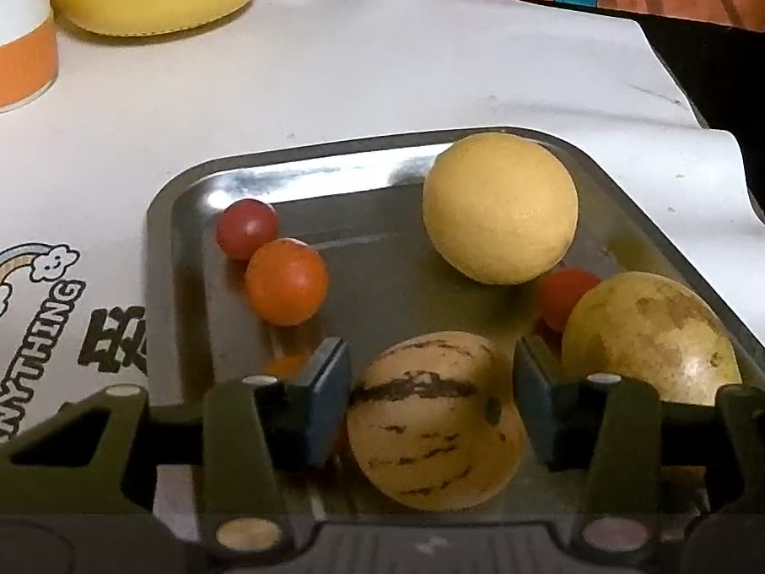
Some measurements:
Numbering them 1 and 2 from the left in this photo, which gets number 1, the red cherry tomato at (246, 223) or the round yellow fruit at (499, 200)? the red cherry tomato
If a robot sorting these two by position mixed up its rule and ordered them left-to-right instead of right-to-left, which comes first, the red cherry tomato at (246, 223) or the striped melon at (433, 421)? the red cherry tomato
Would the right arm have the shorter reach to the round yellow fruit at (499, 200), if arms stood at the photo's left and right edges? yes
If this photo were rotated 180 degrees, which would then sit nearer the top edge, the round yellow fruit at (499, 200) or the striped melon? the striped melon
If the camera were focused on the striped melon, would switching to the red cherry tomato at (246, 223) mean focusing farther away? yes
